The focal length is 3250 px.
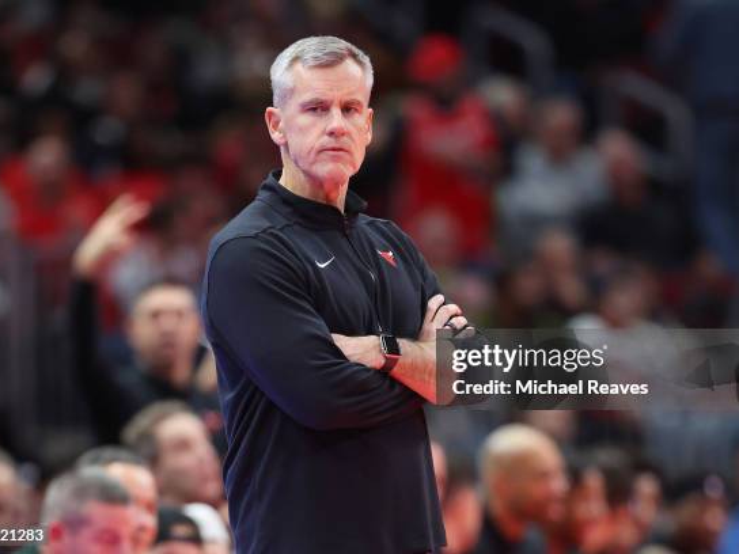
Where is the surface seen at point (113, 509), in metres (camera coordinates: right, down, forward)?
(-0.82, 0.74, 10.37)

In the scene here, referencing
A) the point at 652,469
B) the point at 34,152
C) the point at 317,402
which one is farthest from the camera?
the point at 34,152

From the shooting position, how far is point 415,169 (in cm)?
2597

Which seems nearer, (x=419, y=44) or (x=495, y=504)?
(x=495, y=504)

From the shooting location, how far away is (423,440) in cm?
865

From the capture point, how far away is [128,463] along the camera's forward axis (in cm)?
1213

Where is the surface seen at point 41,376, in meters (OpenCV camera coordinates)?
(-2.15, 0.66, 21.35)

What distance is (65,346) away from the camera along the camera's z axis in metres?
21.1

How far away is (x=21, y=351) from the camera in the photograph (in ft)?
69.8

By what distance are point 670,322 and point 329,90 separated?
16.1m

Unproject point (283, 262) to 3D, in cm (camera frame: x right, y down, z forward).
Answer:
(-22, -4, 841)

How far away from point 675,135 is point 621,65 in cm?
202

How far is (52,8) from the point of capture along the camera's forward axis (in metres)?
29.1

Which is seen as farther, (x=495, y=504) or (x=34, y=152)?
(x=34, y=152)

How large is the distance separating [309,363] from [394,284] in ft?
2.53

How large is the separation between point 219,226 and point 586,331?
14.3 meters

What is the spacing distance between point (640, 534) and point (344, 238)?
9.48 meters

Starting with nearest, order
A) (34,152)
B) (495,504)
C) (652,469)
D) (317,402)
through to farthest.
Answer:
(317,402) < (495,504) < (652,469) < (34,152)

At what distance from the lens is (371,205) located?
24.9m

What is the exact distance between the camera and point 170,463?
45.0 feet

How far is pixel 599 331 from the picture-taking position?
924cm

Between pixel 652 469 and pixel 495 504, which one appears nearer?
pixel 495 504

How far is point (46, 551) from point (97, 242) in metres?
6.40
